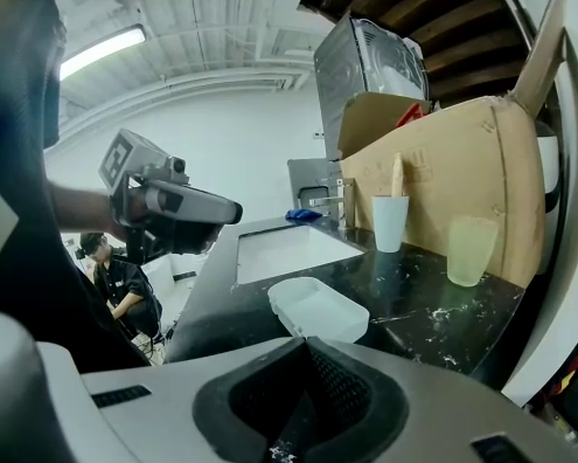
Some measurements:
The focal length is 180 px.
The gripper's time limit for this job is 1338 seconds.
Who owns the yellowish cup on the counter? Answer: I can't tell from the photo who owns it.
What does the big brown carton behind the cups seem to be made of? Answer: It seems to be made of cardboard.
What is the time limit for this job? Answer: 1338 seconds
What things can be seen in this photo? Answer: A white shallow container, a white cup, a yellowish cup, a cardboard box, a dark countertop, a blue item, a hand-held gripper device and people are in view.
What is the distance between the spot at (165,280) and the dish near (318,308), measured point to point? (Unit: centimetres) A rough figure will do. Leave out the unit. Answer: 253
